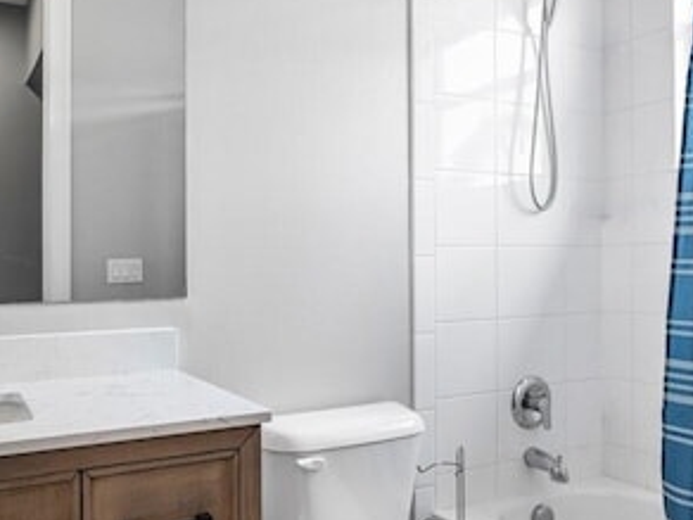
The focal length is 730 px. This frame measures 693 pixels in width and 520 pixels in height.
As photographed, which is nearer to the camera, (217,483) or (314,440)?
(217,483)

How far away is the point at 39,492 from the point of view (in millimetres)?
1066

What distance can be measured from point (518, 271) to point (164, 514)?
1.47 metres

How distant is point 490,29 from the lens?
226 cm

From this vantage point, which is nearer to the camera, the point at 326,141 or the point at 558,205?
the point at 326,141

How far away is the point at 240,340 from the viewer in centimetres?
181

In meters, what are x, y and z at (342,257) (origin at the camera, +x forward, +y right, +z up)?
(1.96, -0.02, 0.01)

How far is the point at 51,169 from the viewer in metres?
1.59

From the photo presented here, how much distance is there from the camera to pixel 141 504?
115 cm

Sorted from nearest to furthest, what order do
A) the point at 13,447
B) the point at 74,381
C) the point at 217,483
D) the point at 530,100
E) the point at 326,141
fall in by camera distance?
the point at 13,447
the point at 217,483
the point at 74,381
the point at 326,141
the point at 530,100

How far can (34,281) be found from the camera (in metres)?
1.56

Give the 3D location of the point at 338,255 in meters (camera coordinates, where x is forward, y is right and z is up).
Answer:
(1.95, -0.03, 0.01)

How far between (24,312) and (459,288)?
121cm

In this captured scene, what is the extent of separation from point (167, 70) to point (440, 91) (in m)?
0.82

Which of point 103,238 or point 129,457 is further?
point 103,238

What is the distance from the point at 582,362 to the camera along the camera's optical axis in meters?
2.49

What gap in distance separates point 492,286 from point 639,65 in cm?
88

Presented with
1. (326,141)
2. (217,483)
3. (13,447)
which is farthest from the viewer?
(326,141)

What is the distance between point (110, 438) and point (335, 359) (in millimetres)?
902

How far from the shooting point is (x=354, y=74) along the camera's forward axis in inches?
77.8

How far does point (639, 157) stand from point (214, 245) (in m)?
1.45

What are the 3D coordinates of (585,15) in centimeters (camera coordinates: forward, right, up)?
(250, 78, 81)

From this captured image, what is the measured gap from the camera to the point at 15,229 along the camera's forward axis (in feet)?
5.07
